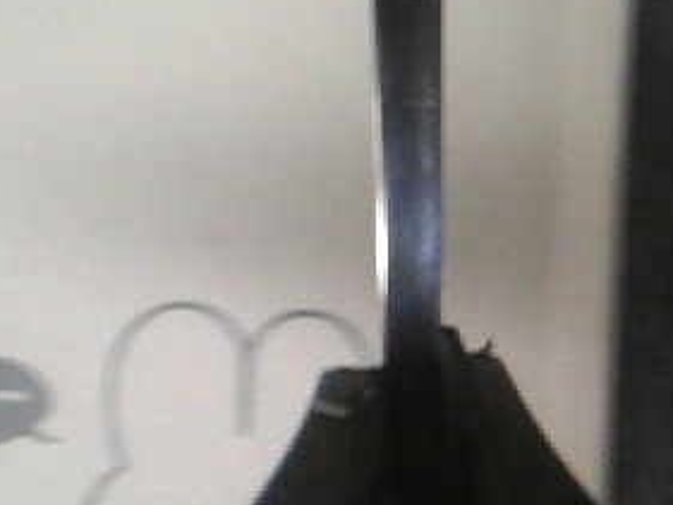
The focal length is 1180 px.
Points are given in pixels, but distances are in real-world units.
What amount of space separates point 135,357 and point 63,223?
0.027m

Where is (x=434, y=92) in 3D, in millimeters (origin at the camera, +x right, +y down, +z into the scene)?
(9, -14, 101)

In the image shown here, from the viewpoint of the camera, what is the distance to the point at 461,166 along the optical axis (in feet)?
0.678

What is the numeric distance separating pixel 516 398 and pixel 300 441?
20 mm

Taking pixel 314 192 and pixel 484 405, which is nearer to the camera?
pixel 484 405

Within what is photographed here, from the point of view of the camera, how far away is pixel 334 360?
21.4 centimetres

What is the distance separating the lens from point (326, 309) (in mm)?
212

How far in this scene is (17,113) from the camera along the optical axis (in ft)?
0.687

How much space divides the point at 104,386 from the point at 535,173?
0.086 metres

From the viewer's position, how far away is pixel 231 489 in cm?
21.8

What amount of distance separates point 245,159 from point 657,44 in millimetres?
75

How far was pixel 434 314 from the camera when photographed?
117mm

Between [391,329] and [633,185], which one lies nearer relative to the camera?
[391,329]

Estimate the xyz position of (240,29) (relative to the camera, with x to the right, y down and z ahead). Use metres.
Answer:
(-0.017, -0.039, 0.205)

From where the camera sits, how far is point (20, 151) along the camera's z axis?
0.690ft

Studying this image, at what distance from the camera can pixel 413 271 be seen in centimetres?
11.4

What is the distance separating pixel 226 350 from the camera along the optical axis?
0.703 feet

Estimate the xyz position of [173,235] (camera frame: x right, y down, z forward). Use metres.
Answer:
(-0.029, -0.003, 0.212)

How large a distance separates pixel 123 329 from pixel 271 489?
128 mm

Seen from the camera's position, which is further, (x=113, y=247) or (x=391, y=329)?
(x=113, y=247)
